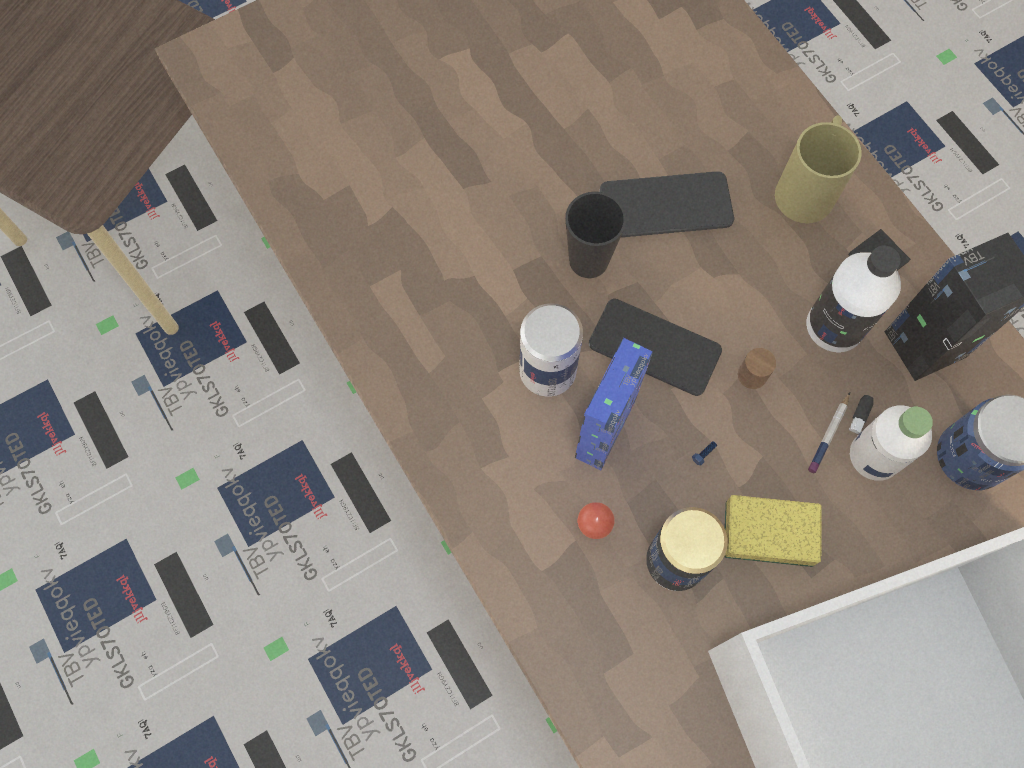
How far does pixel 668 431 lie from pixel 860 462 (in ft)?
0.70

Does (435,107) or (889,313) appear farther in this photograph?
(435,107)

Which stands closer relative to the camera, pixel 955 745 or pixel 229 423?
pixel 955 745

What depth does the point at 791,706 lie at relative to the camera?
1.11 meters

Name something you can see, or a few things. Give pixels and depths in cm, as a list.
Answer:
- cylinder (756,368): 119.0 cm
- phone (668,341): 123.7 cm

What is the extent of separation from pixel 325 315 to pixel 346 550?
2.646 ft

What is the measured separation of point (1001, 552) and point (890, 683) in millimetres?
181

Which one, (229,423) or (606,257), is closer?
(606,257)

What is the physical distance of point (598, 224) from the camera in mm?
1244

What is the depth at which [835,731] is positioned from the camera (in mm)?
1099

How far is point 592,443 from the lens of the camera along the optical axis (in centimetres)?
111.9

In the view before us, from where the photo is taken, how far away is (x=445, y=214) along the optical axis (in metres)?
1.30

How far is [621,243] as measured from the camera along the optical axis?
1.29 meters

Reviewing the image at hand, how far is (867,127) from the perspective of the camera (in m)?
2.26

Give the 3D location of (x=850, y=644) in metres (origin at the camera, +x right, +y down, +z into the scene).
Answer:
(0.358, 0.276, 1.128)

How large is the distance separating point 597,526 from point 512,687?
0.84 m

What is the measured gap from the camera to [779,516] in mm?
1146

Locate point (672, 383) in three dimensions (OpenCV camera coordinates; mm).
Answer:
(184, -1, 1221)
